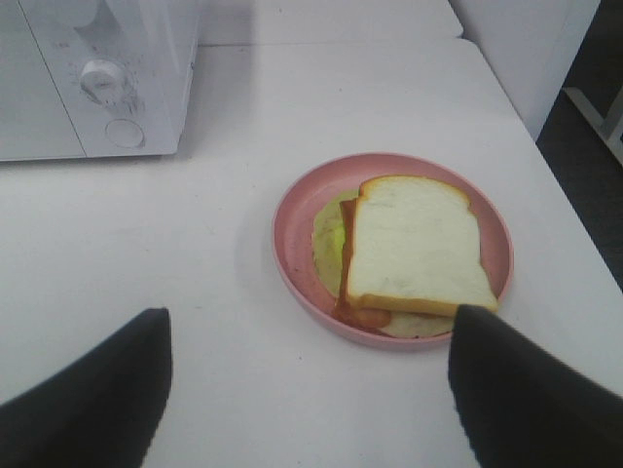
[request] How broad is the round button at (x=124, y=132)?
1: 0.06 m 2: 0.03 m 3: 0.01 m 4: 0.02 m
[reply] 2
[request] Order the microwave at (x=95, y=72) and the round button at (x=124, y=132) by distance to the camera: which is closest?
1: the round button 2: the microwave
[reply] 2
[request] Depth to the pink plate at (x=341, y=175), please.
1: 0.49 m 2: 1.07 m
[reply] 1
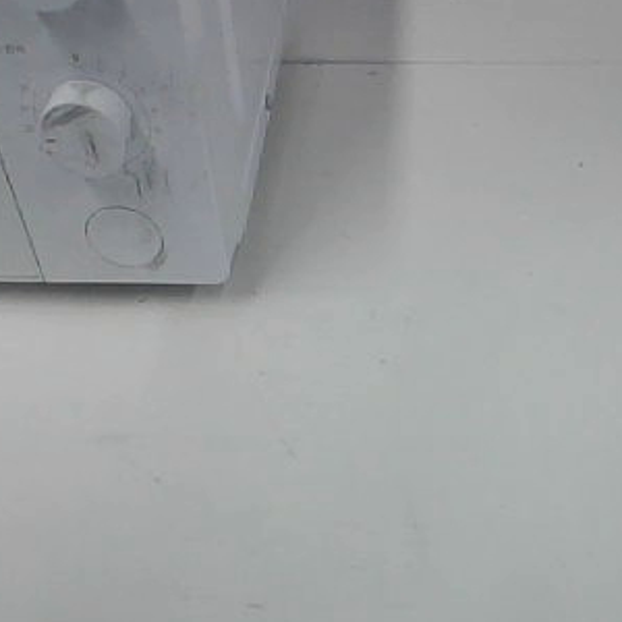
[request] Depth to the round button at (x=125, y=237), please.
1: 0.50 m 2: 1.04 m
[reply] 1
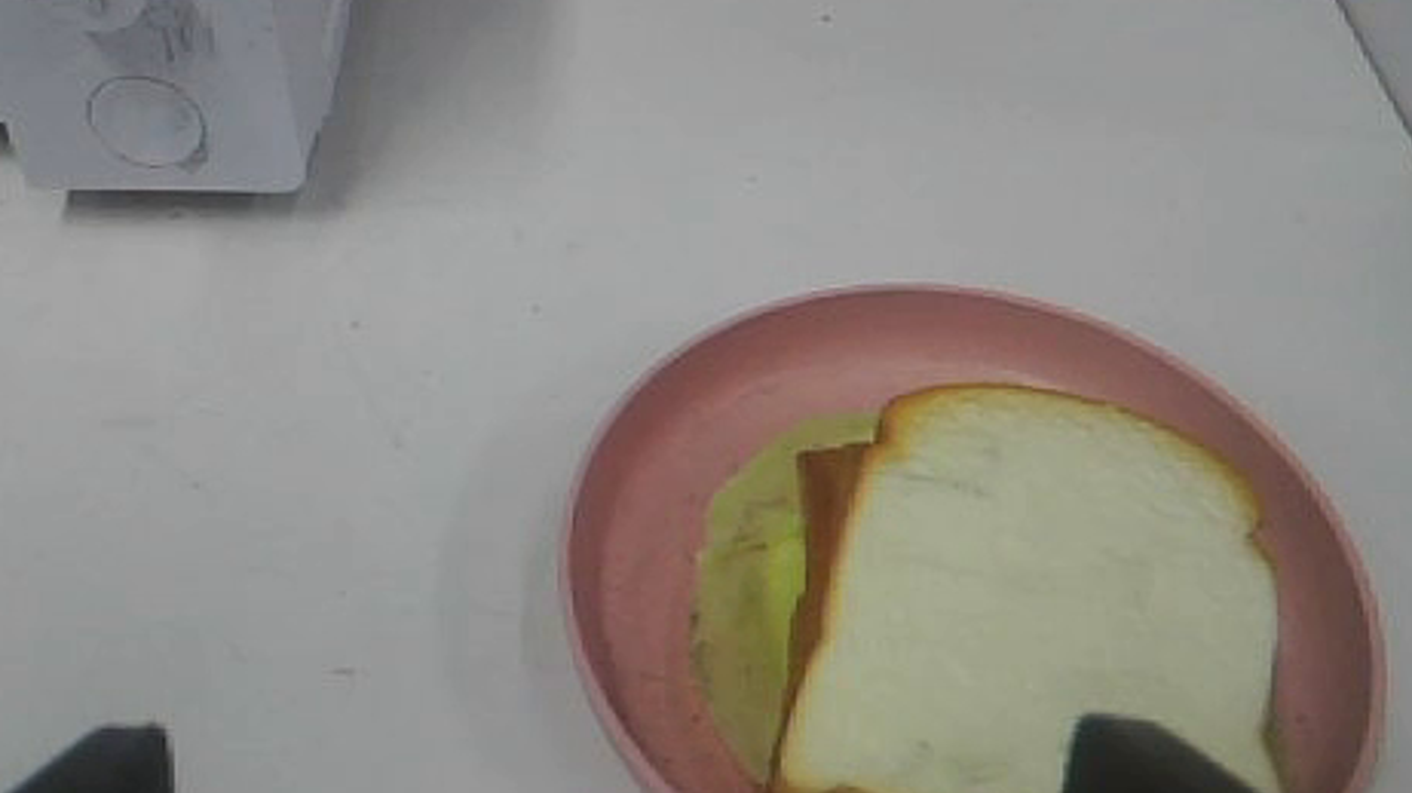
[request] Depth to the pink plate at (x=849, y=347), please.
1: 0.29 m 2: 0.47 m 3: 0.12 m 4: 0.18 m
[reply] 2
